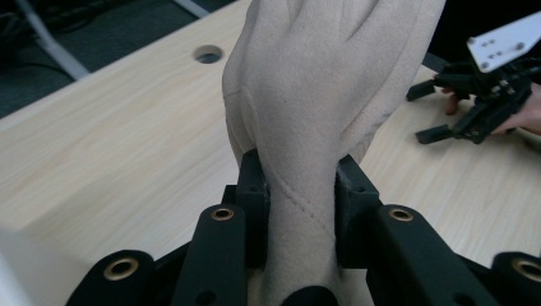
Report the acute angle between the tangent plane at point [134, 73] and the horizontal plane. 0°
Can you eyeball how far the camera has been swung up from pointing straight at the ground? 32°
